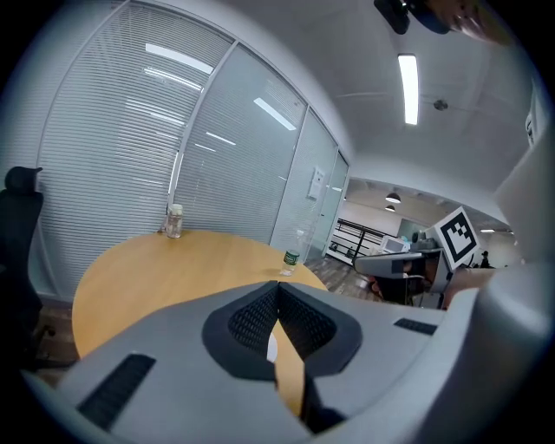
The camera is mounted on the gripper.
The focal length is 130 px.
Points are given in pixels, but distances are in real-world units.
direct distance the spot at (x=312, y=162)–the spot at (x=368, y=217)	3.89 meters
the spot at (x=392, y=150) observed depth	2.37 meters
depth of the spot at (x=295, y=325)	0.08 meters
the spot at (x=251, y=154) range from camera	1.06 meters
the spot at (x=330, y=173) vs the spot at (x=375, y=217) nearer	The spot at (x=330, y=173)
